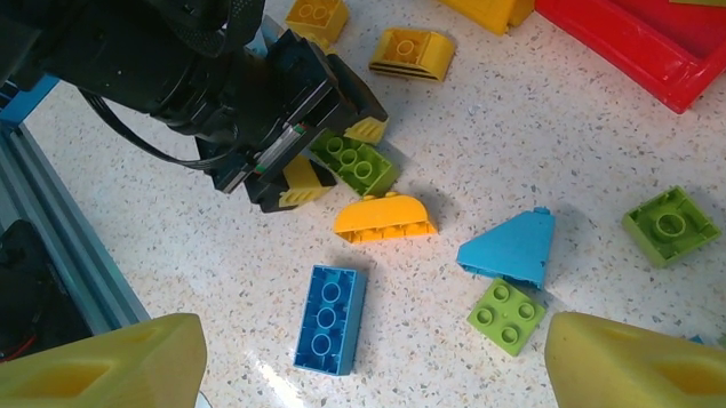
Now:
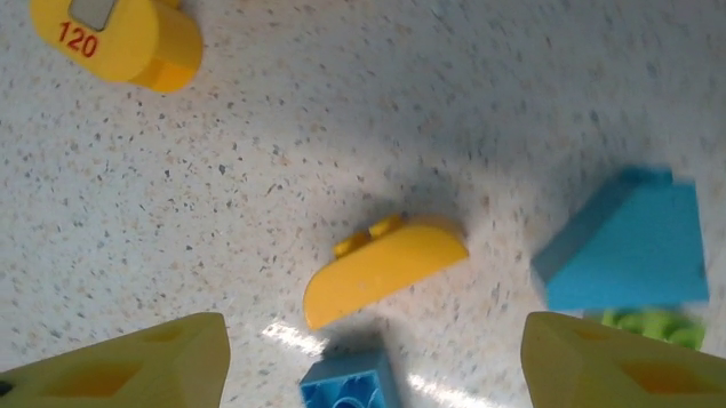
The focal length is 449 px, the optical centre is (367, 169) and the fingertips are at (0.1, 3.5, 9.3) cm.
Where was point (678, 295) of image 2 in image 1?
[526, 273]
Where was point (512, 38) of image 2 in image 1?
[504, 135]
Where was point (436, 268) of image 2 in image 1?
[413, 232]
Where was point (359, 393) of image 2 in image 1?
[342, 283]
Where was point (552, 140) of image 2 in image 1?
[506, 194]
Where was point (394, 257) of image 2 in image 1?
[390, 208]
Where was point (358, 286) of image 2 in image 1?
[367, 217]
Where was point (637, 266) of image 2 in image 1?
[509, 251]
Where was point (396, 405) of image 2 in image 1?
[358, 311]
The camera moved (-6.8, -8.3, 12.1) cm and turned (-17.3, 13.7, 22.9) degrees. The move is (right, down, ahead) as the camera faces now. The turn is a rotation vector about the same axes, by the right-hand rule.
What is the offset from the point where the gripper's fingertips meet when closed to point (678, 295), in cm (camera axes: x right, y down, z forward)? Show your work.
Same point in image 1: (526, 273)
Lens distortion: small
Without the rotation = (526, 273) rotated by (17.3, -13.7, -22.9) degrees = (414, 92)
Parallax in x = 414 - 678 = -264 px
Pixels from centre = 414 - 367 = 47 px
Depth = (focal length * move right - pixels from centre * move ahead) / parallax = (449 * (-6.8) - 47 * 12.1) / (-264) = (-3053.2 - 568.7) / (-264) = -3621.9 / (-264) = 13.7 cm
Right of the camera = (x - centre x) * depth / focal length = (678 - 367) * 13.7 / 449 = 9.5 cm
Down from the camera = (y - centre y) * depth / focal length = (295 - 169) * 13.7 / 449 = 3.8 cm
From the fingertips = (right, down, depth) - fingertips = (9.5, 3.8, 13.7) - (0.1, 3.5, 9.3) = (9.4, 0.3, 4.4) cm
Between the fingers? no
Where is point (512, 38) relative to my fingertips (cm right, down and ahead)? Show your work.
Same point in image 1: (504, 135)
Lens distortion: small
Without the rotation = (504, 135) rotated by (17.3, -13.7, -22.9) degrees = (349, -35)
Parallax in x = 349 - 512 = -163 px
Pixels from centre = 349 - 367 = -18 px
Depth = (focal length * move right - pixels from centre * move ahead) / parallax = (449 * (-6.8) - (-18) * 12.1) / (-163) = (-3053.2 - (-217.8)) / (-163) = -2835.4 / (-163) = 17.4 cm
Right of the camera = (x - centre x) * depth / focal length = (512 - 367) * 17.4 / 449 = 5.6 cm
Down from the camera = (y - centre y) * depth / focal length = (38 - 169) * 17.4 / 449 = -5.1 cm
From the fingertips = (right, down, depth) - fingertips = (5.6, -5.1, 17.4) - (0.1, 3.5, 9.3) = (5.5, -8.6, 8.1) cm
Between the fingers? no
